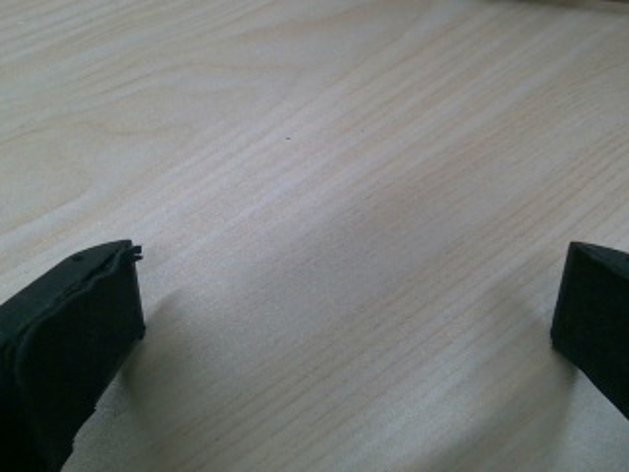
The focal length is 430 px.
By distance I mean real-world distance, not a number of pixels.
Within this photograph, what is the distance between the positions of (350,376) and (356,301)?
0.017 m

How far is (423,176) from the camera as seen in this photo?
0.117 m

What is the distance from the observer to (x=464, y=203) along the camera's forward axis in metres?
0.113

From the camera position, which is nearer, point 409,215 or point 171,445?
point 171,445

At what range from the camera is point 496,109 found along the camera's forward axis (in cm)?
12.7

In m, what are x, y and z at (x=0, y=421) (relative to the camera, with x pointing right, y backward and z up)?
(-0.041, -0.055, -0.024)

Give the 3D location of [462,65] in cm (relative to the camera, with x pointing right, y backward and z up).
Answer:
(4.7, -13.5, 5.4)

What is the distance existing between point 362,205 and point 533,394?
0.191 feet

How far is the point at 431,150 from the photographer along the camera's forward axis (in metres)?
0.120

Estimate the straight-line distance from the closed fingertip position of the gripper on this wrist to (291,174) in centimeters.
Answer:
2.8

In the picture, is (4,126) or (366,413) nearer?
(366,413)

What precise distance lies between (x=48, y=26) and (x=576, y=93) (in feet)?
0.565

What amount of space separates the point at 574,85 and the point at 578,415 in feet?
0.317

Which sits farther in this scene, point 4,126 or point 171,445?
point 4,126

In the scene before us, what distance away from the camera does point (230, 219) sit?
110 mm

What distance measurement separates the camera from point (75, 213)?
11.1 cm

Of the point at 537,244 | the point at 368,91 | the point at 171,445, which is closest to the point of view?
the point at 171,445

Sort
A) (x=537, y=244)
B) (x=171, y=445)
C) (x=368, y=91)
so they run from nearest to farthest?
(x=171, y=445) → (x=537, y=244) → (x=368, y=91)

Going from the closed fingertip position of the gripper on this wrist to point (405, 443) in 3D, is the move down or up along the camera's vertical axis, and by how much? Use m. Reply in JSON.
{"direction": "down", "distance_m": 0.035}

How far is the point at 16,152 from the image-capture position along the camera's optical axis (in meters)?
0.119

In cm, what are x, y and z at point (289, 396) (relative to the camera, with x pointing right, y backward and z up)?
(-0.5, -9.2, -3.4)

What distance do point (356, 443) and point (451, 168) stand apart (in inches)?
2.92

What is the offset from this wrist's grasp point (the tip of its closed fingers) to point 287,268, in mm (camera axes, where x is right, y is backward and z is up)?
(-15, 9, 0)

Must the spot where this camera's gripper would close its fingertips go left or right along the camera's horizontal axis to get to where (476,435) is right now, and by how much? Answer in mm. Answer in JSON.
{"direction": "right", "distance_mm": 26}

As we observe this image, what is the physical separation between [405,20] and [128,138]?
0.320 feet

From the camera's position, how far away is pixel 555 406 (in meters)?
0.091

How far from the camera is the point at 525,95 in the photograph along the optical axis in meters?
0.129
